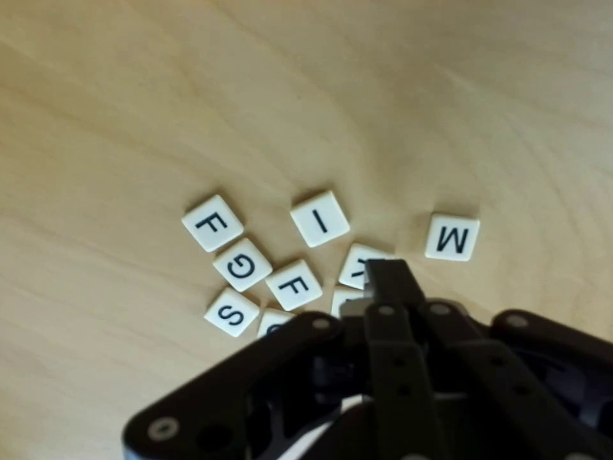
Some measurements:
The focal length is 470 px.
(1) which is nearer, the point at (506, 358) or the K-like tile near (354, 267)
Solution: The point at (506, 358)
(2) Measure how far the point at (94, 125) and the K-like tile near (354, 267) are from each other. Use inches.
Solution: About 4.6 in
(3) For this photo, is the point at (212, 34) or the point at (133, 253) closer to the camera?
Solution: The point at (212, 34)
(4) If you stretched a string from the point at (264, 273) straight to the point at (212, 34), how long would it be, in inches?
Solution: About 3.7 in
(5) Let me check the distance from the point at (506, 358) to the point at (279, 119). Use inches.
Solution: About 4.5 in
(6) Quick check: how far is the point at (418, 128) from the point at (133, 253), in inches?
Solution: About 5.0 in
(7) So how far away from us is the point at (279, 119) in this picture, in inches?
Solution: About 6.9 in
